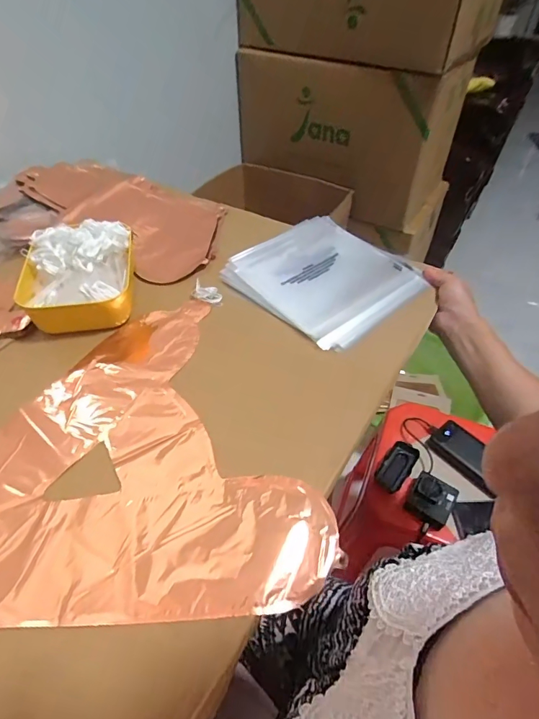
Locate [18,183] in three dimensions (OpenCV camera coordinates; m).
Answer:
(-0.476, -0.334, 0.765)

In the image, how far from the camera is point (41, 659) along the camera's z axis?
304mm

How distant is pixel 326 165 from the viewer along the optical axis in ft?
4.634

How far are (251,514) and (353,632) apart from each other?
127 millimetres

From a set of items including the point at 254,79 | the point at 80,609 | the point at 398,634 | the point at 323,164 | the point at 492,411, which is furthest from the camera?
the point at 323,164

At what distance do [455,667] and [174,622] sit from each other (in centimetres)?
21.5

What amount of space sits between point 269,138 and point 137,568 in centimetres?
136.8

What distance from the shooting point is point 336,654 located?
0.967ft

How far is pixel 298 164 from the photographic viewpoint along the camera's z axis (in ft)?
4.550

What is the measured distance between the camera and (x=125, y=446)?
0.430 meters

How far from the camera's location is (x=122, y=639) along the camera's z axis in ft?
1.032

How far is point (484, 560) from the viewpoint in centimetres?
25.9

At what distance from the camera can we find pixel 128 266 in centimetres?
58.2

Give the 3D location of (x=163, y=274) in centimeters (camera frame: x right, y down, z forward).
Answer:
(-16.6, -13.3, 62.9)

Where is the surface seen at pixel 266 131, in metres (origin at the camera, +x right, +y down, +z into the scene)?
(-0.011, -0.751, 1.328)

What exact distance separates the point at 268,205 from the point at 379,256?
1024 mm

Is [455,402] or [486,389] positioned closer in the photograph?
[486,389]

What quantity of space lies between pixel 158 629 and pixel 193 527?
0.268 feet

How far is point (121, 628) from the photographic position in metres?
0.319

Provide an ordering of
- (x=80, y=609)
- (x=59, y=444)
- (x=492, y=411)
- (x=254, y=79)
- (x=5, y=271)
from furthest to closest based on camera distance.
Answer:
(x=254, y=79)
(x=5, y=271)
(x=492, y=411)
(x=59, y=444)
(x=80, y=609)

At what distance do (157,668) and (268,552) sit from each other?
11.7cm

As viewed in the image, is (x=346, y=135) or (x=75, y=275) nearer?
(x=75, y=275)

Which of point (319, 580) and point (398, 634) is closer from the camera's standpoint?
point (398, 634)
